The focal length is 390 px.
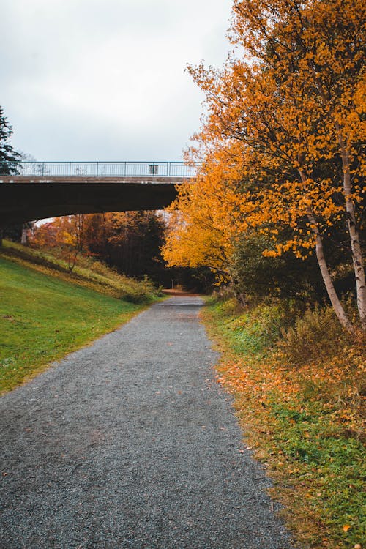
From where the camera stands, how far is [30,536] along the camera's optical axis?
2.97 metres

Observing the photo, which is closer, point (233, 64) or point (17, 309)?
point (233, 64)

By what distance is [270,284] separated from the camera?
34.2ft

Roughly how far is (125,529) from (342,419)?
130 inches

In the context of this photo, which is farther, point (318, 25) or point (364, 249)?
point (364, 249)

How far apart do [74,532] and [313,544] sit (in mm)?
1838

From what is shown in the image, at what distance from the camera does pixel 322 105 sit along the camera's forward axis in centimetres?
809

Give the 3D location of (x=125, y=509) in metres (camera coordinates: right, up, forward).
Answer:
(-0.49, -2.01, 3.30)

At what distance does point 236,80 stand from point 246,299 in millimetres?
10850

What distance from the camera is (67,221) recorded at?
46.8 metres

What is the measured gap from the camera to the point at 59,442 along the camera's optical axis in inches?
184

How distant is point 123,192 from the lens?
29.9 meters

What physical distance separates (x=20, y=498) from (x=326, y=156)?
7261 millimetres

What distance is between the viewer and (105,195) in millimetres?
30516

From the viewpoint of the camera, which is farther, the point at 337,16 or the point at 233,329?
the point at 233,329

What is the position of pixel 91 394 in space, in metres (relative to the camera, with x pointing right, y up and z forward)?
(-1.58, -2.06, 6.65)

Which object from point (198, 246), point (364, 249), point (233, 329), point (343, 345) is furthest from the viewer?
point (198, 246)

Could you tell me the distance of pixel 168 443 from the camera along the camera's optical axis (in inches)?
184

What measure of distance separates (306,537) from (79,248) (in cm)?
3459

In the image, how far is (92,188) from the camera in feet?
96.5

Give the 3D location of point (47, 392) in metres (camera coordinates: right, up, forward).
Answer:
(-2.35, -2.05, 6.70)

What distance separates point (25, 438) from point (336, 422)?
3968 millimetres

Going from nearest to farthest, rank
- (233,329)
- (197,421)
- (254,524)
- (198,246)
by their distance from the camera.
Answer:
(254,524) → (197,421) → (233,329) → (198,246)
